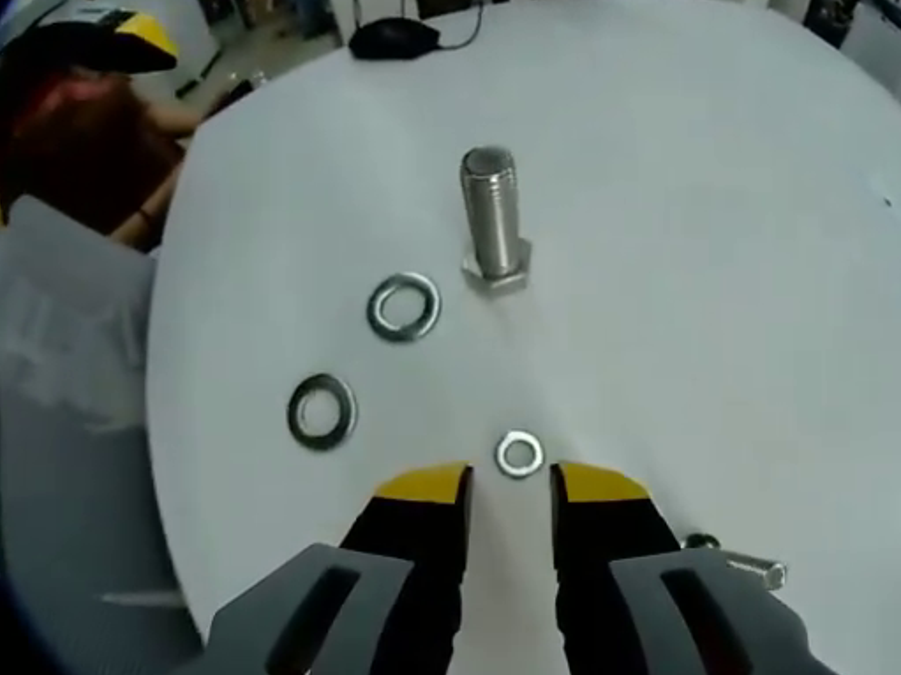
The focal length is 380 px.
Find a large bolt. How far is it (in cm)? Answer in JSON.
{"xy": [492, 219], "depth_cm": 13.4}
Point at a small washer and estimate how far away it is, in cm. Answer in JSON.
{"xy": [521, 453], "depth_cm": 13.6}
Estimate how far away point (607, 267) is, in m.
0.173
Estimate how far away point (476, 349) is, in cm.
15.8
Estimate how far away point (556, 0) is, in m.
0.385
